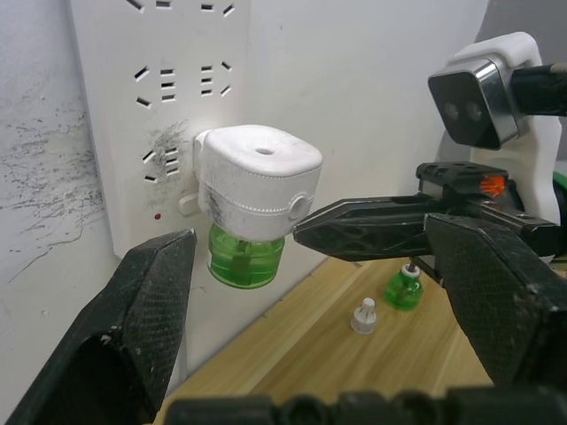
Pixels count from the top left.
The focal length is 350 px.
How far off is the small white cap from whoever took this picture?
(A) 387.9 centimeters
(B) 40.9 centimeters
(C) 86.6 centimeters
(D) 183.3 centimeters
Answer: B
Is the small white cap more than 4 centimeters in width?
(A) Yes
(B) No
Answer: B
Figure out the length of the small white cap.
(A) 2.6 centimeters
(B) 4.4 centimeters
Answer: B
